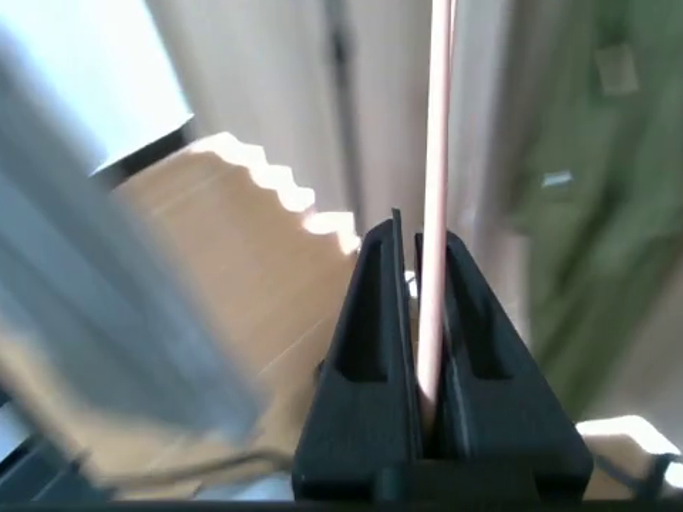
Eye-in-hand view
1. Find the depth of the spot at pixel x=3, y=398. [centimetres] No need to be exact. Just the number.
46
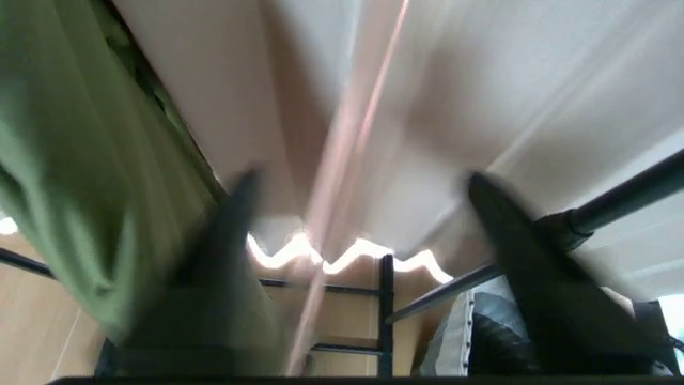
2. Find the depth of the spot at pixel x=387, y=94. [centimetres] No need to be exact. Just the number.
48
